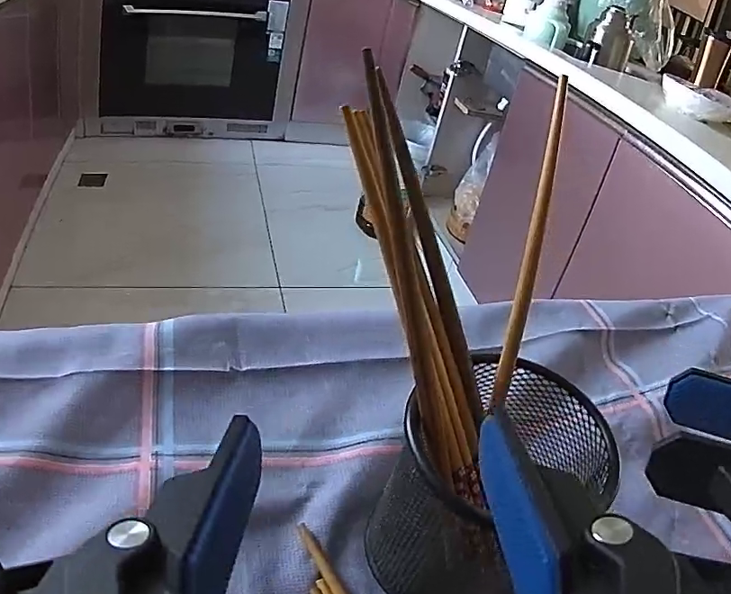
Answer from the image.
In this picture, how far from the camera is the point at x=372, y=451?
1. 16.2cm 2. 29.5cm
2
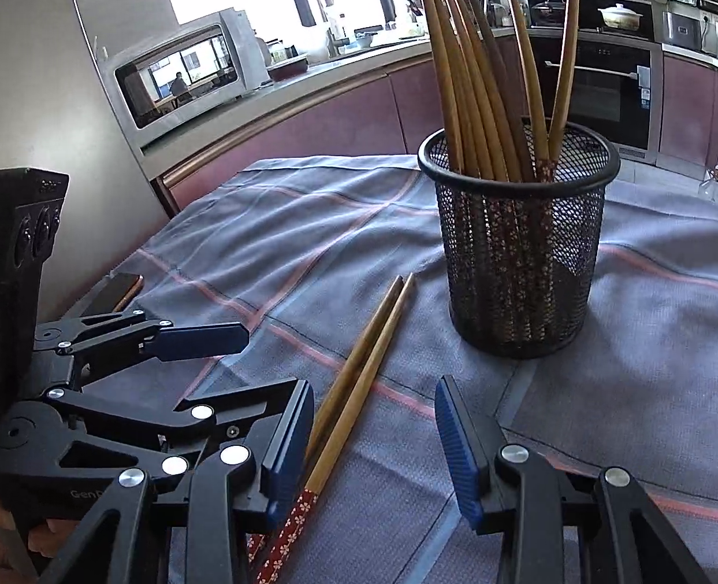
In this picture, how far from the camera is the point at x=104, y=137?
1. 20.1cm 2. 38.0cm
2
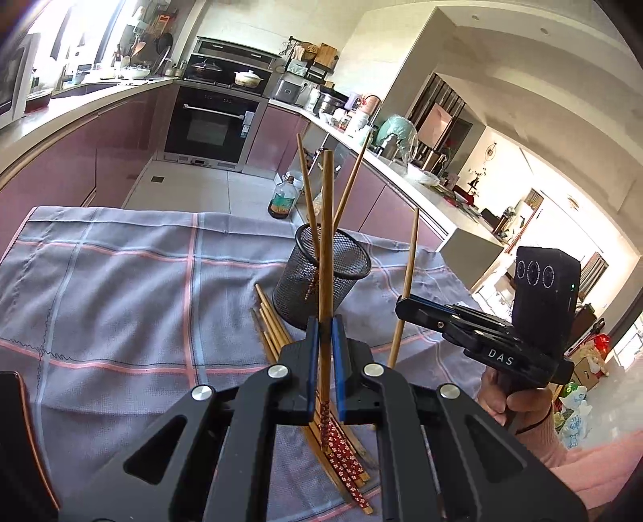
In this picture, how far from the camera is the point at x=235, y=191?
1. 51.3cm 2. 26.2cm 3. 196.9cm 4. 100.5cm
3
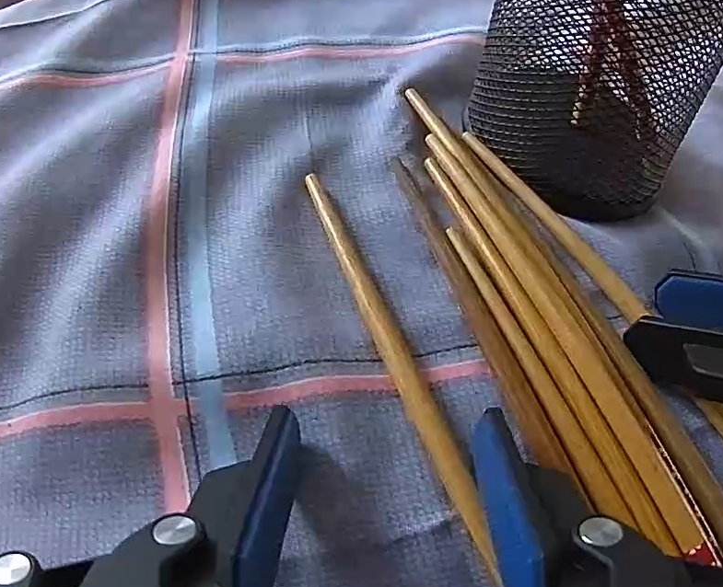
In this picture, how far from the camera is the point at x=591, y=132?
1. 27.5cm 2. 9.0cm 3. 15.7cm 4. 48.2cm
3
